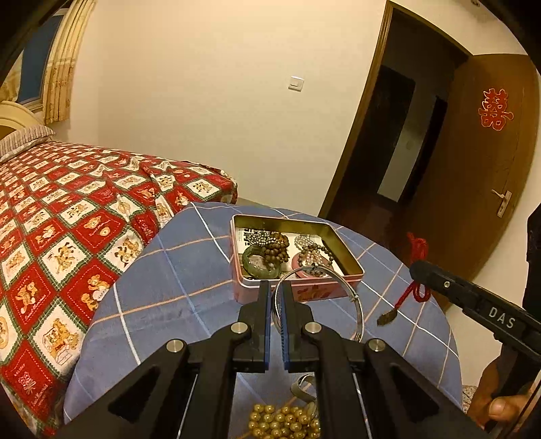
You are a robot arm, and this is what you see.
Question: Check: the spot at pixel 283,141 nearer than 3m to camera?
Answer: Yes

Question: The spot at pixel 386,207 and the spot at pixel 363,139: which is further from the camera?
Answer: It's the spot at pixel 386,207.

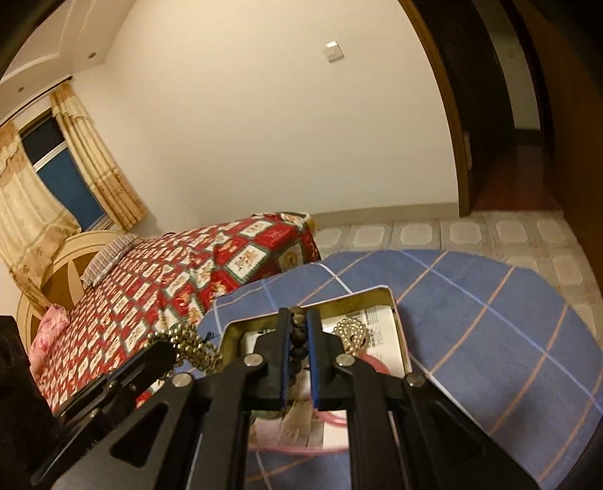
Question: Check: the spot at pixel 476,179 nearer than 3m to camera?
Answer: Yes

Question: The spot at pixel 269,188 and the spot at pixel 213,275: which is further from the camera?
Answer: It's the spot at pixel 269,188.

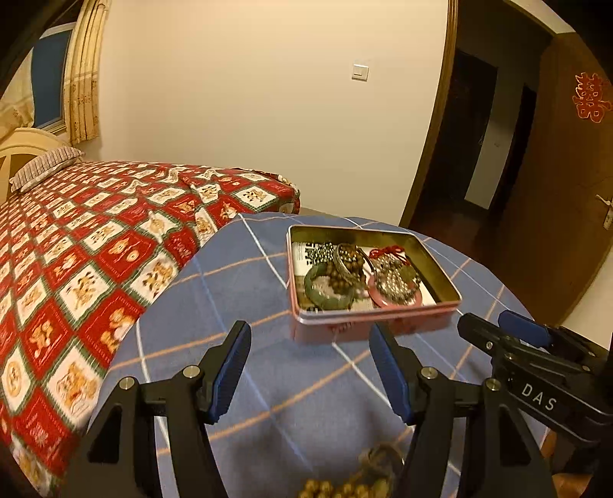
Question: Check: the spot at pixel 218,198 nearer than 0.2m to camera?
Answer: No

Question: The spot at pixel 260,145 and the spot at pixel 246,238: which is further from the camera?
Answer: It's the spot at pixel 260,145.

